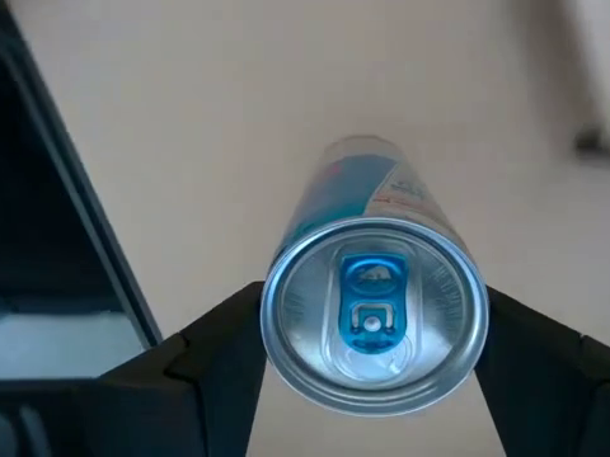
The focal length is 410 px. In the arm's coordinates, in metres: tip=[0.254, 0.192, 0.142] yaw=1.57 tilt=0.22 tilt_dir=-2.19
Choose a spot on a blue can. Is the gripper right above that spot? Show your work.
Blue can: pixel (376, 297)
Where the gripper would land: (371, 300)
Error right in the picture ~ 0.003 m
Error up in the picture ~ 0.009 m
Picture right, in the arm's axes = (cos(yaw), sin(yaw)) = (cos(1.57), sin(1.57)) = (0.001, 1.000)
Picture up, in the arm's axes = (-sin(yaw), cos(yaw)) = (-1.000, 0.001)
Move = error right * picture right + error up * picture up = 0.003 * (0.001, 1.000) + 0.009 * (-1.000, 0.001) = (-0.009, 0.003) m
Target = tip + move = (0.254, 0.192) + (-0.009, 0.003) = (0.245, 0.195) m
Distance to move = sqrt((-0.009)**2 + 0.003**2) = 0.009 m
Lined up (within 0.02 m)? 0.009 < 0.02, so yes
